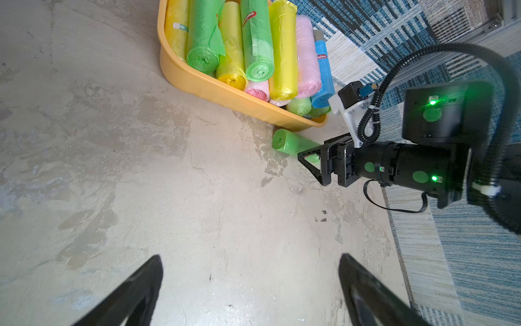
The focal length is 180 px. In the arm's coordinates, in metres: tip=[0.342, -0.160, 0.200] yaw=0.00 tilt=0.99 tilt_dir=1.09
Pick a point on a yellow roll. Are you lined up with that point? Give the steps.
Yellow roll: at (230, 68)
Where the gripper would land if lowered straight down: (171, 245)
Gap right in the image ≈ 0.026 m
Gap up in the image ≈ 0.212 m
Image right, in the arm's axes = (cos(yaw), sin(yaw)) = (cos(0.00), sin(0.00)) = (1.000, 0.000)
Image up, in the arm's axes = (-sin(yaw), cos(yaw)) = (0.000, 1.000)
Move = gap right · image right + gap up · image up = 0.026 · (1.000, 0.000) + 0.212 · (0.000, 1.000) = (0.026, 0.212) m
New position = tip + move = (0.342, -0.160) + (0.026, 0.212) = (0.368, 0.052) m
Length of the move = √(0.026² + 0.212²) = 0.214 m
Lined up (within 0.02 m)? 0.214 ≥ 0.02, so no
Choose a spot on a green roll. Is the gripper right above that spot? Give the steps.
Green roll: at (257, 42)
Where the gripper would land if lowered straight down: (171, 245)
Gap right in the image ≈ 0.045 m
Gap up in the image ≈ 0.233 m
Image right, in the arm's axes = (cos(yaw), sin(yaw)) = (cos(0.00), sin(0.00)) = (1.000, 0.000)
Image up, in the arm's axes = (-sin(yaw), cos(yaw)) = (0.000, 1.000)
Move = gap right · image right + gap up · image up = 0.045 · (1.000, 0.000) + 0.233 · (0.000, 1.000) = (0.045, 0.233) m
New position = tip + move = (0.342, -0.160) + (0.045, 0.233) = (0.387, 0.073) m
Length of the move = √(0.045² + 0.233²) = 0.237 m
Lined up (within 0.02 m)? 0.237 ≥ 0.02, so no
